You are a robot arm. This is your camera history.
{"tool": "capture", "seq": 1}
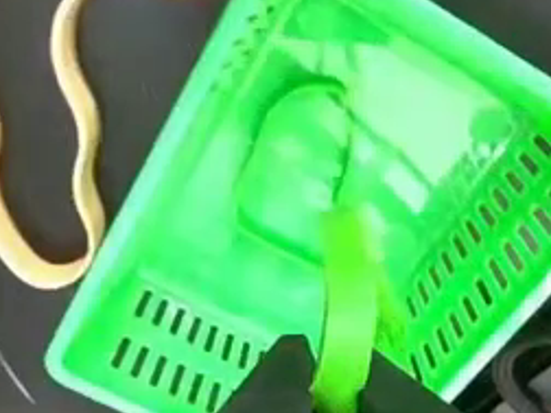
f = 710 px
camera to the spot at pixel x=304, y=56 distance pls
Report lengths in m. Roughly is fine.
0.22
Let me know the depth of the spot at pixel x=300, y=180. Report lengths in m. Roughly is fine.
0.24
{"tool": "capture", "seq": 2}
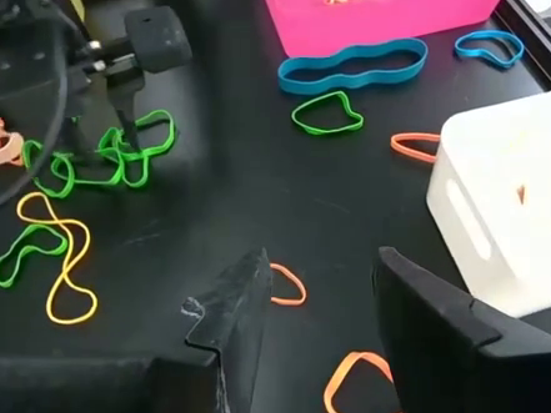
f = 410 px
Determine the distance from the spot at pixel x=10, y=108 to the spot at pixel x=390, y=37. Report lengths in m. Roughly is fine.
0.36
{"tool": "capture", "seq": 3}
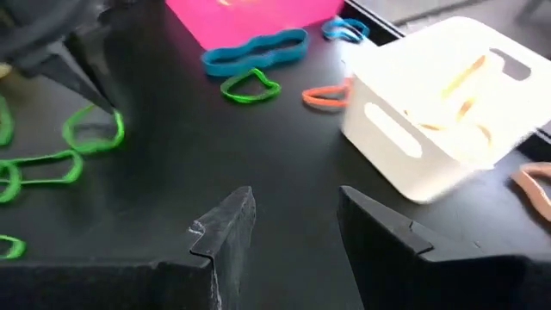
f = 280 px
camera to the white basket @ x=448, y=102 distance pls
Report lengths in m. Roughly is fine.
0.33
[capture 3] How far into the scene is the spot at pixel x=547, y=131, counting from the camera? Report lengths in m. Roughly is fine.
0.31
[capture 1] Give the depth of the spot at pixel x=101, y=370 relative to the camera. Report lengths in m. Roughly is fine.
0.22
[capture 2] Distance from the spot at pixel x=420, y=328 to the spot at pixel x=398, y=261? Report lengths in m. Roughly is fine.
0.02
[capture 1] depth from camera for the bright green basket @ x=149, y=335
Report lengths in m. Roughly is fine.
0.24
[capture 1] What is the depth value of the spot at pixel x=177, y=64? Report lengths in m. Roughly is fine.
0.23
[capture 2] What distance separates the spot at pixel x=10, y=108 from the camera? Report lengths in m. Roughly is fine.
0.24
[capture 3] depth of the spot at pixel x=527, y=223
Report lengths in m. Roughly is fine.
0.26
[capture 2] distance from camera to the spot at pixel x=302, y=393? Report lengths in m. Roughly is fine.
0.28
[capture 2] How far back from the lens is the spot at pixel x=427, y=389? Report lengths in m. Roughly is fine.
0.07
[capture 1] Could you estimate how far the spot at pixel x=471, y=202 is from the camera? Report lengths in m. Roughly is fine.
0.24
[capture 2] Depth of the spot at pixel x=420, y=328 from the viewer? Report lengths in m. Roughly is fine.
0.08
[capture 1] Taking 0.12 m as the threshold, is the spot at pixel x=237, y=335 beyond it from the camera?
Yes
